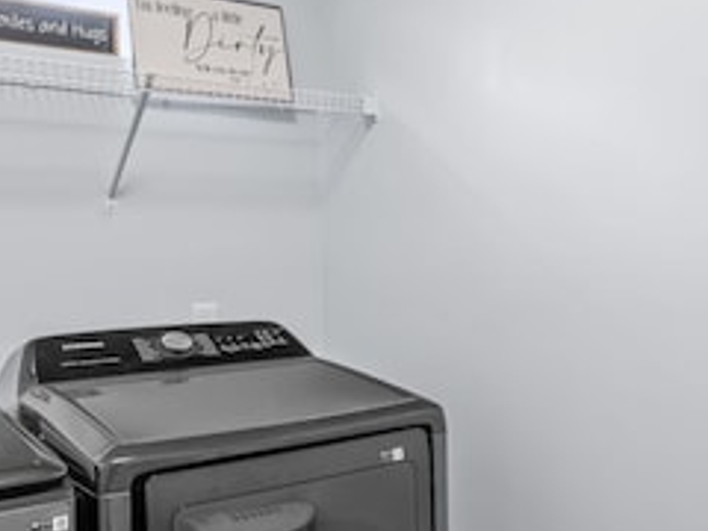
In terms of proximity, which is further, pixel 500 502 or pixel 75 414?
pixel 500 502

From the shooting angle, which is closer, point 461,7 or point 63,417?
point 63,417

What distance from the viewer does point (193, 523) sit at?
58.3 inches

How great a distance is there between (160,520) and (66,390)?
0.47 m

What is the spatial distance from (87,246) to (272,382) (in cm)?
82

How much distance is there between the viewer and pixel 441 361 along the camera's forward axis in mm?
2321

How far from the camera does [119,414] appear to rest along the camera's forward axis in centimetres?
164

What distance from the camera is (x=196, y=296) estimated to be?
102 inches

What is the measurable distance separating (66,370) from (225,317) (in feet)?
2.30

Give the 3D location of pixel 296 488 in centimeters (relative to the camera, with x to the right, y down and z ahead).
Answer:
(-9, 40, 158)

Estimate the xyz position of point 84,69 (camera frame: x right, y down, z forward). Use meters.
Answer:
(-0.72, -0.54, 2.46)

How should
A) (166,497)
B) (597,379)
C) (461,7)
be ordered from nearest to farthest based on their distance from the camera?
(166,497) < (597,379) < (461,7)

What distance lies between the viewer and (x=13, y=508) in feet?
4.31

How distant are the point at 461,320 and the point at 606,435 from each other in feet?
1.77

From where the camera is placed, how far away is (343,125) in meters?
2.69

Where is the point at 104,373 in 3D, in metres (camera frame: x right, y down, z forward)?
(-0.53, 0.24, 1.98)

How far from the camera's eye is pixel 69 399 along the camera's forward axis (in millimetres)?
1744

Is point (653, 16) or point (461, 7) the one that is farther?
point (461, 7)

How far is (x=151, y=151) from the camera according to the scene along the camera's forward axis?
253 centimetres

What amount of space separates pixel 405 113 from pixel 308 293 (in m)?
0.70

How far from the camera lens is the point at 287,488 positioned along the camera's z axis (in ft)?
5.16

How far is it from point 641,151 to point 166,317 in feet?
4.71

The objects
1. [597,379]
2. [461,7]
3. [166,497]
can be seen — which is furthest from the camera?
[461,7]
